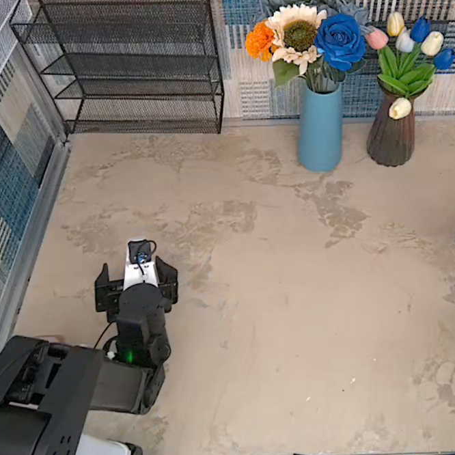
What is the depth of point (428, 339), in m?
0.904
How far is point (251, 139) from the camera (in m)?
1.217
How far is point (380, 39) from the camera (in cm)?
96.9
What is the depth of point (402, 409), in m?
0.831
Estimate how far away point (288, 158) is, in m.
1.167
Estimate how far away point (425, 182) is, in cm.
113.5
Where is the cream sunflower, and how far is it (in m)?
(296, 35), 0.780 m
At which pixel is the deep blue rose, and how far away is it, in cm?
(343, 39), 70.6 cm
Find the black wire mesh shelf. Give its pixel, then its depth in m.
(127, 57), 1.130 m
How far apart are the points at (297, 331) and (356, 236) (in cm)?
23.3
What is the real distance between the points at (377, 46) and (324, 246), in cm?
39.7
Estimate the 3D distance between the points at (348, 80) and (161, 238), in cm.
55.1
